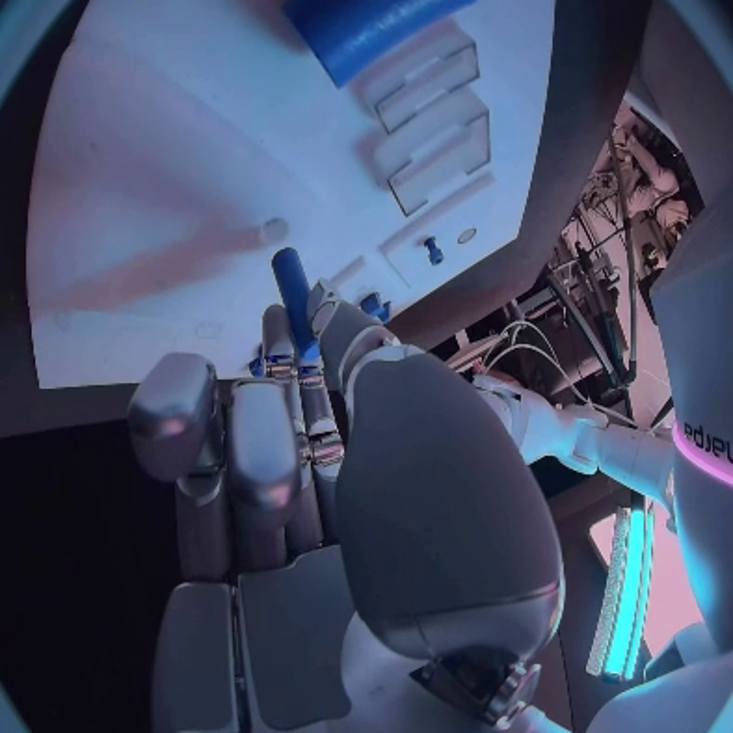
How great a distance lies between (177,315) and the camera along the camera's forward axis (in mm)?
155

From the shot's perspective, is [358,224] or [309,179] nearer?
[309,179]

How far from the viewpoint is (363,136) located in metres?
0.116

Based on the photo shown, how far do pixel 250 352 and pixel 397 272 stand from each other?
0.574ft

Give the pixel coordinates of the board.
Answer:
(147, 175)

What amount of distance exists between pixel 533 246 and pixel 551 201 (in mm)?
125

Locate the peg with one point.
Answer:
(291, 294)

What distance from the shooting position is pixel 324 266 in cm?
20.2

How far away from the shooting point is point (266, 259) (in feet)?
0.535

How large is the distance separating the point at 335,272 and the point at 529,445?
1.258 ft

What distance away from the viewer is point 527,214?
0.261 metres

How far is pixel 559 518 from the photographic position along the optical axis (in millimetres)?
2389

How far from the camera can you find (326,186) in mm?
135

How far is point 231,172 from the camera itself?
0.324ft

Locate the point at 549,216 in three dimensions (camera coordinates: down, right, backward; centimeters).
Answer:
(-18.1, 26.5, -28.5)

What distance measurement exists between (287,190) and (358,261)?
9.8 centimetres

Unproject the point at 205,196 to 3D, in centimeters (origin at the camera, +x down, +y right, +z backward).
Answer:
(-7.1, -8.0, -10.1)

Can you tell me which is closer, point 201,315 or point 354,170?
point 354,170

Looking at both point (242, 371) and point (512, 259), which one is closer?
point (242, 371)
